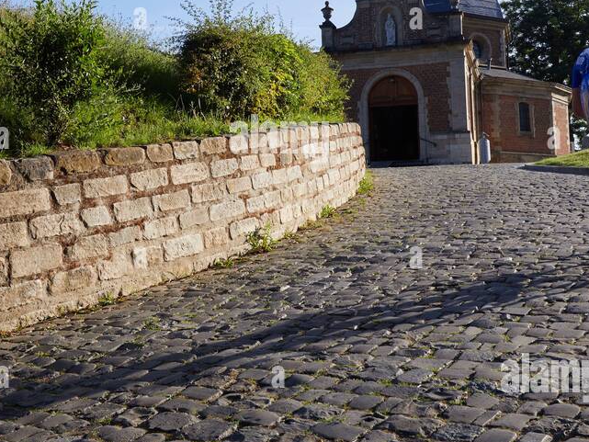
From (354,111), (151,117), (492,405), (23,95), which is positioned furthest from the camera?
(354,111)

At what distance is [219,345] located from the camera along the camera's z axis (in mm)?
5232

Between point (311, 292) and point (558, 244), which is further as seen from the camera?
point (558, 244)

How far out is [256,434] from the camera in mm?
3659

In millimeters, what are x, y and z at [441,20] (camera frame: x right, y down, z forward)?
(6908, -9422, 35769)

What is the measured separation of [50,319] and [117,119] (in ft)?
8.14

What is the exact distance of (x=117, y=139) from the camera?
755cm

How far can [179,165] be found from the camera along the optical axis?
7916mm

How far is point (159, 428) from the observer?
12.5 ft

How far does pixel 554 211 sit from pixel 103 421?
8.51 meters

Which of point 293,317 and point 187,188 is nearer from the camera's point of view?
point 293,317

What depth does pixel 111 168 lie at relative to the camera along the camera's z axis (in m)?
7.09

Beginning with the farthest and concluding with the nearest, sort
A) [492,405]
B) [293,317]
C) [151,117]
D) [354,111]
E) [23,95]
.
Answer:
[354,111] → [151,117] → [23,95] → [293,317] → [492,405]

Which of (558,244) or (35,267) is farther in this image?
(558,244)

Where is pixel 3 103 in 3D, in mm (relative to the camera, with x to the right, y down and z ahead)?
(-2907, -1176, 7558)

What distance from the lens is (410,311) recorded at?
19.1 ft

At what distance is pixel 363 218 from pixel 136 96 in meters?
3.88

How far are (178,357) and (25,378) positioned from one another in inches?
37.8

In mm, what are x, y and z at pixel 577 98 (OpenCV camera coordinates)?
(2639, -1144, 7164)

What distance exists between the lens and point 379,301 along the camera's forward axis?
6185 millimetres

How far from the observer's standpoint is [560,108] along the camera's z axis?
4469cm

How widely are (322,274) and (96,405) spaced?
3.59 metres

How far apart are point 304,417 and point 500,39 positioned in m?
46.8
